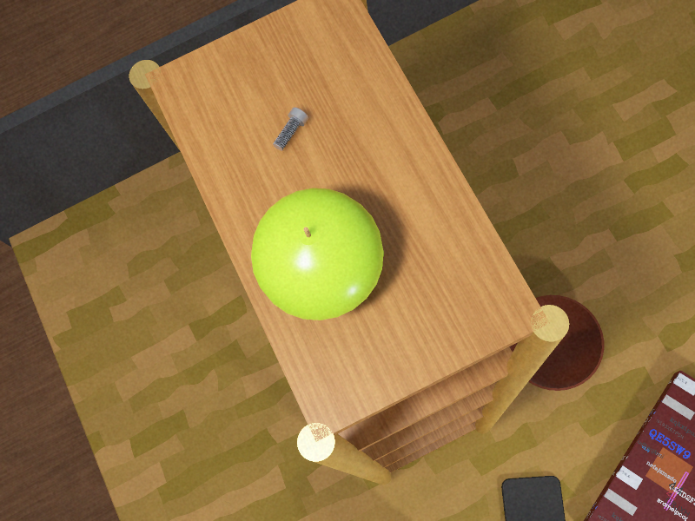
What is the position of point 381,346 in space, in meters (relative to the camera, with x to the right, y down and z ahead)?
(0.020, 0.050, 0.481)

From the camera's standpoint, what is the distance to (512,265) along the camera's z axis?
1.596ft

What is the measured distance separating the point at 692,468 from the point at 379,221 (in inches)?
29.29

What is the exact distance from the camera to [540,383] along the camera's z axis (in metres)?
1.094

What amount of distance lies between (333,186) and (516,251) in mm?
711

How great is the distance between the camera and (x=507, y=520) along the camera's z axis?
3.503 feet

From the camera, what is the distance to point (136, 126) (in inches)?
45.67

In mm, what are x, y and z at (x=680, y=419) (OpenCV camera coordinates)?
(432, 207, 1062)

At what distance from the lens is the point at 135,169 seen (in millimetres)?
1261

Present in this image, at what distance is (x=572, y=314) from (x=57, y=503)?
132.7cm

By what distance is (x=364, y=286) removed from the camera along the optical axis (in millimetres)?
445

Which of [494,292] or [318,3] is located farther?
[318,3]

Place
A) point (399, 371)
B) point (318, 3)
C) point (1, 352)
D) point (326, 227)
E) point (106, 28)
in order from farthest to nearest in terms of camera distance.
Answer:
point (106, 28) → point (1, 352) → point (318, 3) → point (399, 371) → point (326, 227)

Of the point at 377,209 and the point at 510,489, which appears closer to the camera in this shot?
the point at 377,209

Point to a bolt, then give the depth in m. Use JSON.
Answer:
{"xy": [290, 128], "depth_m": 0.517}

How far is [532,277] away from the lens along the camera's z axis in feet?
3.818

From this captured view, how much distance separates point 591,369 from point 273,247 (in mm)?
761

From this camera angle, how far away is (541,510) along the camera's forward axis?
3.501ft
